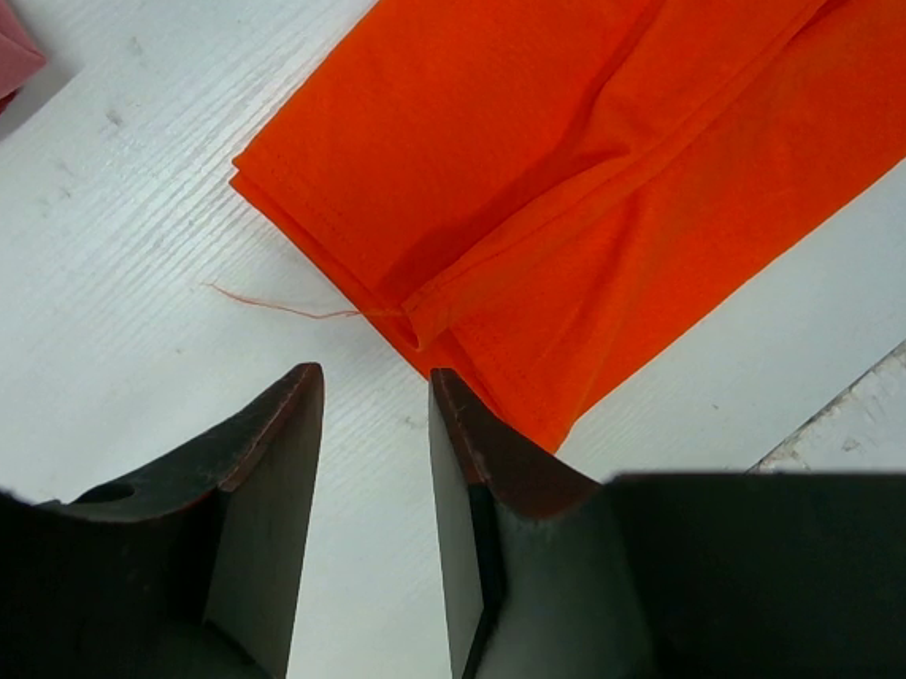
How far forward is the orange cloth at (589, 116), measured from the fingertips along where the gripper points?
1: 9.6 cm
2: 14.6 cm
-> 2: 14.6 cm
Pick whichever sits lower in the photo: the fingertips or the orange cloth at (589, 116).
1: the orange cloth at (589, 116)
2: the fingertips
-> 2: the fingertips
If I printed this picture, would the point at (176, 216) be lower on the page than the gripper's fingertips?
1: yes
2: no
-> 2: no
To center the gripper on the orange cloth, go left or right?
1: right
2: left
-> 1: right
